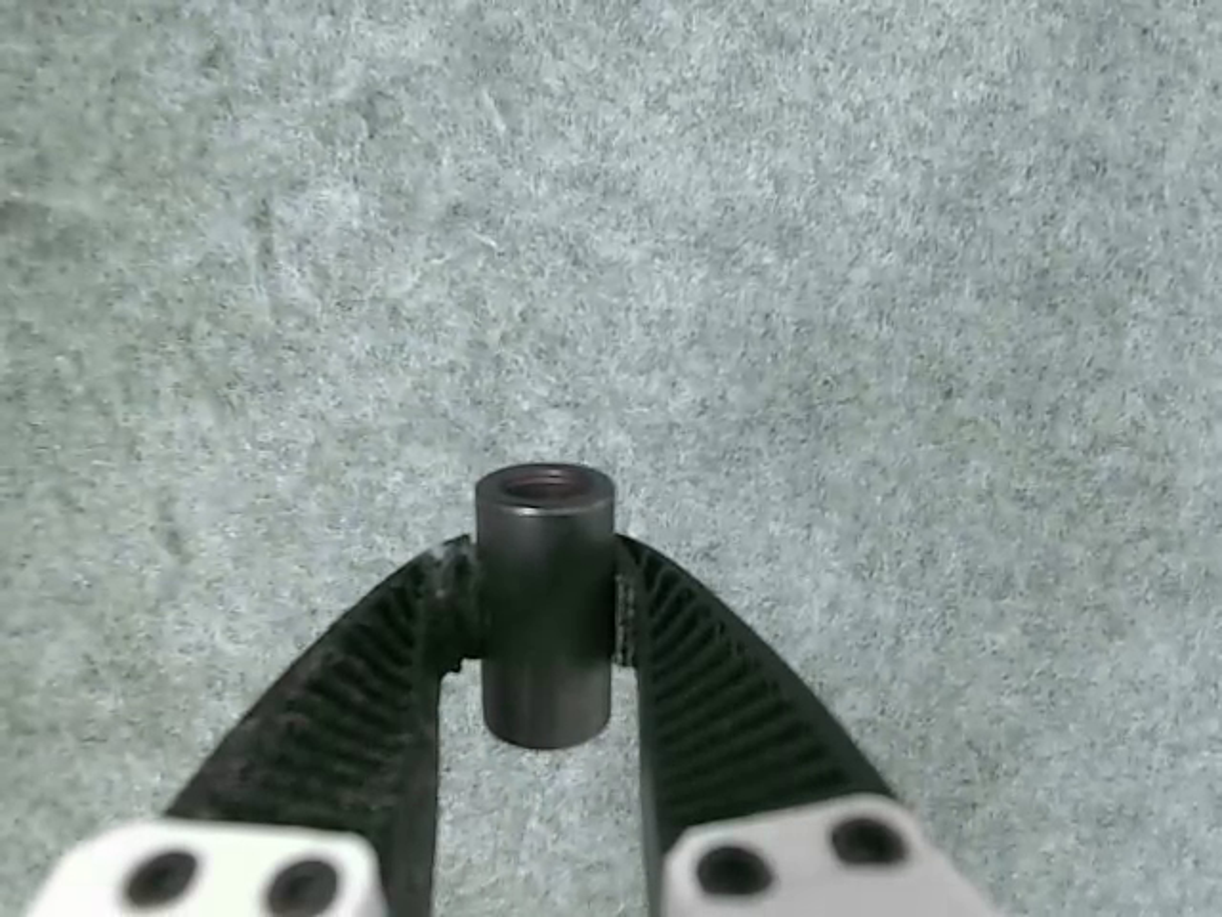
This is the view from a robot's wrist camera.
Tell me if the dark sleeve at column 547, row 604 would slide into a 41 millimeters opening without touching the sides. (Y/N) Y.
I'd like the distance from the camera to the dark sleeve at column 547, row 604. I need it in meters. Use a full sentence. The estimated depth of the dark sleeve at column 547, row 604 from the camera is 0.124 meters.
